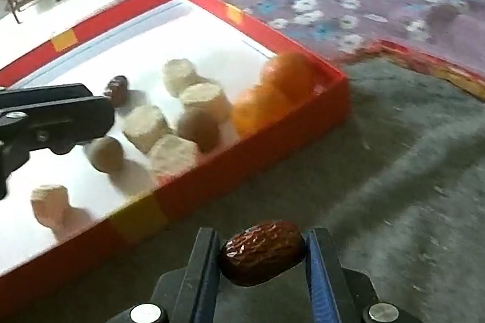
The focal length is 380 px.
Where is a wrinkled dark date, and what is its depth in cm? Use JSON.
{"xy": [260, 253], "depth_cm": 11.2}
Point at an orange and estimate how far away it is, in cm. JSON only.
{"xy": [260, 105], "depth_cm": 20.3}
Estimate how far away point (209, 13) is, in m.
0.347
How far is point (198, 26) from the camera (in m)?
0.338
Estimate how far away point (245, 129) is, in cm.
20.6
